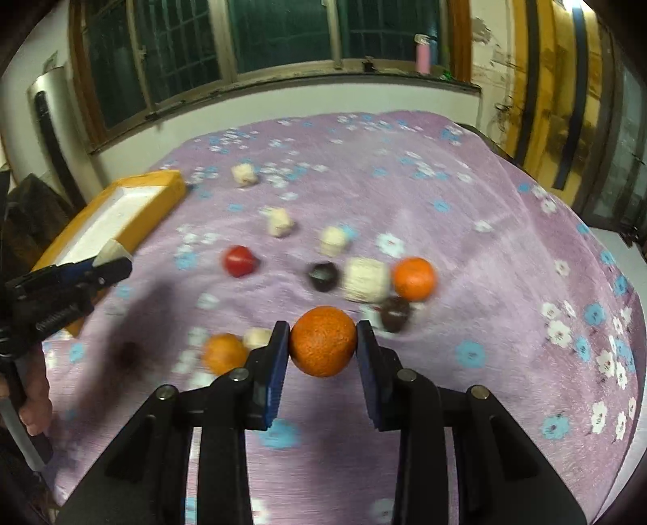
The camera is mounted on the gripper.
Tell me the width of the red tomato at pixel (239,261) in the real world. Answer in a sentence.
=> In reality, the red tomato at pixel (239,261) is 3.1 centimeters wide.
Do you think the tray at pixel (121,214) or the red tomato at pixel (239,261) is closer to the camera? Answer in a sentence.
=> Looking at the tray at pixel (121,214) and the red tomato at pixel (239,261), what sits nearer the lens is the red tomato.
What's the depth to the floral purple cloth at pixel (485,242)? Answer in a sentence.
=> In camera coordinates, the floral purple cloth at pixel (485,242) has a depth of 20.0 centimeters.
